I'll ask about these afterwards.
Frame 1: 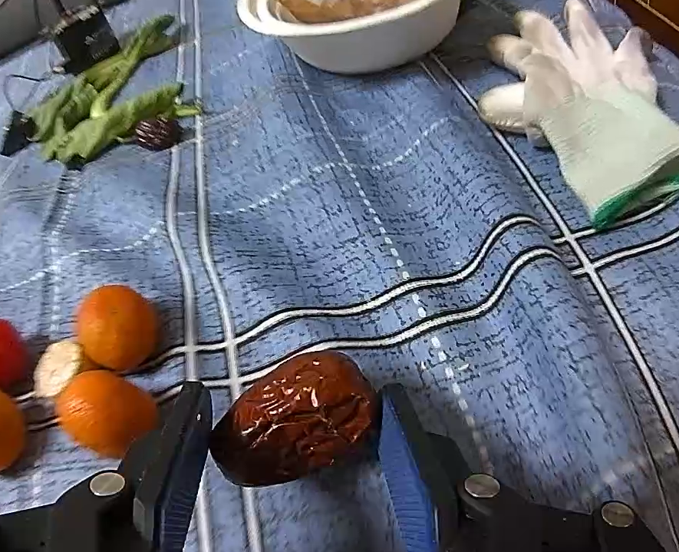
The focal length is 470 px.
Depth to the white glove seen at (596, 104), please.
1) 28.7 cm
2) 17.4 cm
2
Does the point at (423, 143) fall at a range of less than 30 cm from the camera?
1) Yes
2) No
1
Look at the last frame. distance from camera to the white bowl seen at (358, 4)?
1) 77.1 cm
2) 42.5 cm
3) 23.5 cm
3
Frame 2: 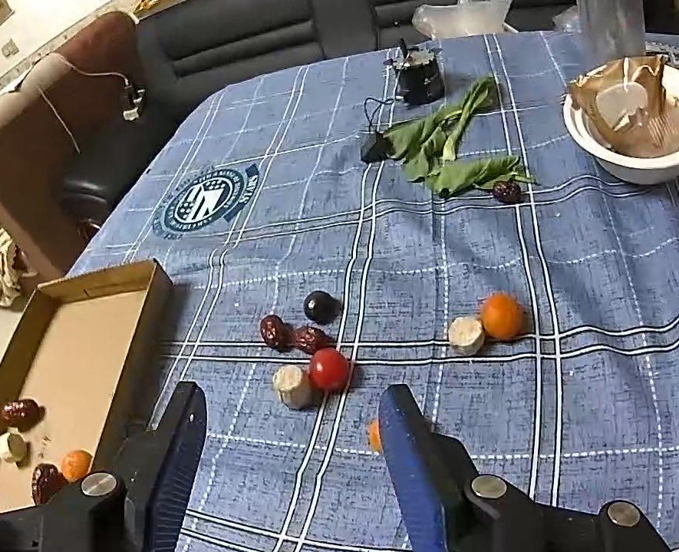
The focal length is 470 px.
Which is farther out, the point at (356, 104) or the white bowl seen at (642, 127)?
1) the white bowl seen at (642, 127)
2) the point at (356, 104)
2
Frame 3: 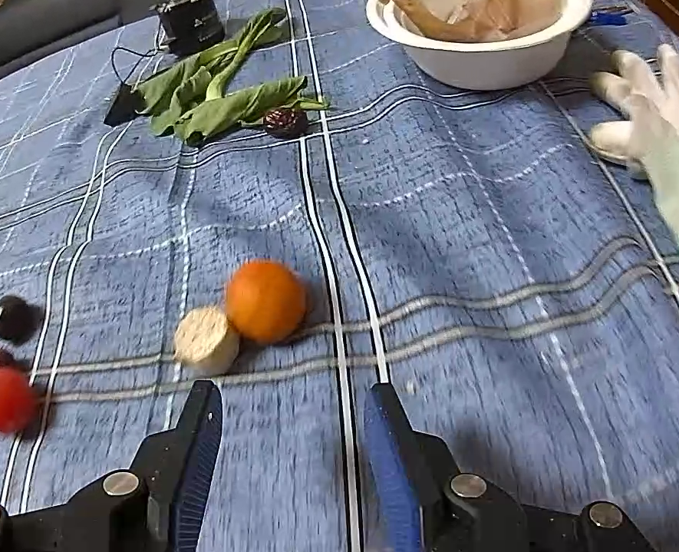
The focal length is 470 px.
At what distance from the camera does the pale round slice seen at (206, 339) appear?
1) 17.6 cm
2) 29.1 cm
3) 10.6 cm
1
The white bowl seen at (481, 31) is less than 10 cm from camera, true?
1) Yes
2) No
2
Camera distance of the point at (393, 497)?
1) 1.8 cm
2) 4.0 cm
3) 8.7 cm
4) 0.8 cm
3
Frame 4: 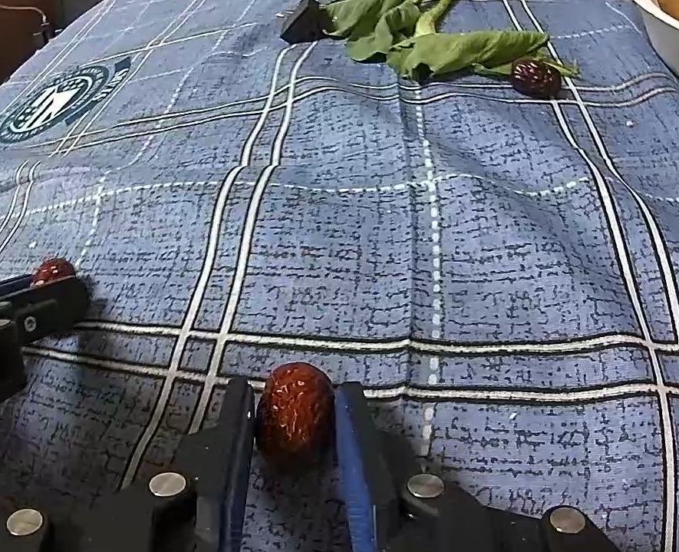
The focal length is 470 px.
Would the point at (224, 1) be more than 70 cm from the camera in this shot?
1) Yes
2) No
2
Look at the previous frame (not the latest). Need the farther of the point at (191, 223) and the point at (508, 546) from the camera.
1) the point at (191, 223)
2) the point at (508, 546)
1
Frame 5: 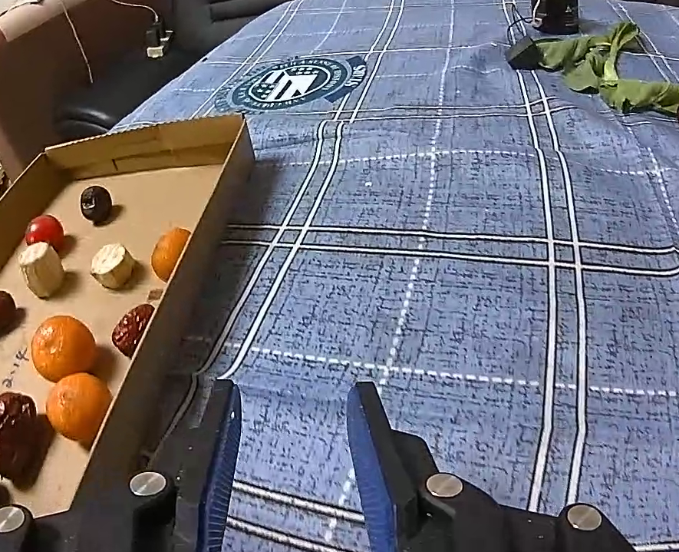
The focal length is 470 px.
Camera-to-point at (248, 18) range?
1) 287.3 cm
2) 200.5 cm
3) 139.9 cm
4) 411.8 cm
3
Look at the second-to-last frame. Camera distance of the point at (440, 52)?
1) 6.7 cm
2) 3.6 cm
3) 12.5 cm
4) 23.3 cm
4
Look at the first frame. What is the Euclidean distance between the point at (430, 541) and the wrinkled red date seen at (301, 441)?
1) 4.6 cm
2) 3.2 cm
1
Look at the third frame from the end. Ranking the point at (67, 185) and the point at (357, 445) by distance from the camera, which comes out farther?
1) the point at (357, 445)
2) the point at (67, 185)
2
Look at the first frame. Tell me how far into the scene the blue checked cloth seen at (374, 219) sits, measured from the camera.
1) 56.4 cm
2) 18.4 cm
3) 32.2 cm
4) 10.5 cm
2
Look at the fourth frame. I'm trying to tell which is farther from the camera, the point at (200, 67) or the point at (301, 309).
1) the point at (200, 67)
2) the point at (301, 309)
1
